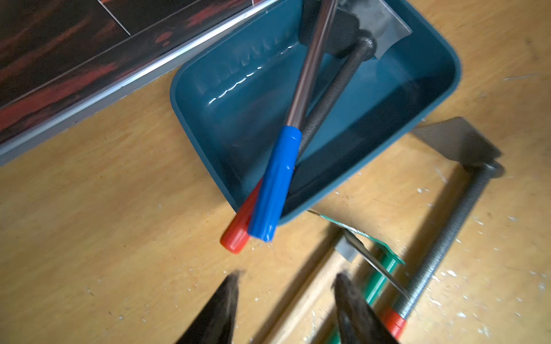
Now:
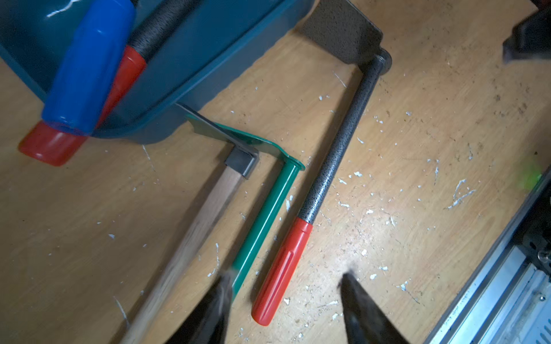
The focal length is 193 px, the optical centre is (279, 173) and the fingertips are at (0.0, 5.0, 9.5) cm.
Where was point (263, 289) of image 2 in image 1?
out of view
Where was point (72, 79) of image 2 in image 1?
[271, 206]
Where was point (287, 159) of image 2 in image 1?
[388, 254]
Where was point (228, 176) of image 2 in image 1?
[335, 259]
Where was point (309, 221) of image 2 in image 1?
[405, 317]
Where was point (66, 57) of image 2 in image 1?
[267, 187]
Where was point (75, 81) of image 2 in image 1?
[272, 207]
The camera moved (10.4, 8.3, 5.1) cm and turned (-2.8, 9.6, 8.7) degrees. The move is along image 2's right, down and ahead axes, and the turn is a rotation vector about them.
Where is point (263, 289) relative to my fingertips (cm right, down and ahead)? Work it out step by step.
Same point in image 1: out of view, so can't triangulate
Depth by eye ≈ 21.8 cm
Right of the camera ≈ -1.8 cm
Down from the camera ≈ 12.3 cm
From the fingertips = (right, down, depth) - fingertips = (-1.8, 12.3, 21.8) - (0.0, 5.0, 9.5) = (-1.8, 7.3, 12.3) cm
If I closed now, would that point be between the fingertips? no
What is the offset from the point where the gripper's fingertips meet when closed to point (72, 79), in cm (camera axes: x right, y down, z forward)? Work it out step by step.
Same point in image 1: (271, 206)
Lens distortion: small
With the camera's turn undone = (271, 206) rotated by (2.8, -9.6, -8.7) degrees = (243, 200)
Disparity in x = 243 - 72 = 171 px
Pixels from centre = 243 - 279 = -36 px
Depth = (focal length × move right - pixels from centre × move ahead) / disparity = (193 × 10.4 - (-36) × 5.1) / 171 = (2007.2 - (-183.6)) / 171 = 2190.8 / 171 = 12.8 cm
Right of the camera ≈ -13.8 cm
Down from the camera ≈ -5.8 cm
From the fingertips = (right, down, depth) - fingertips = (-13.8, -5.8, 12.8) - (0.0, 5.0, 9.5) = (-13.8, -10.8, 3.3) cm
If I closed now, would that point be between the fingertips? no
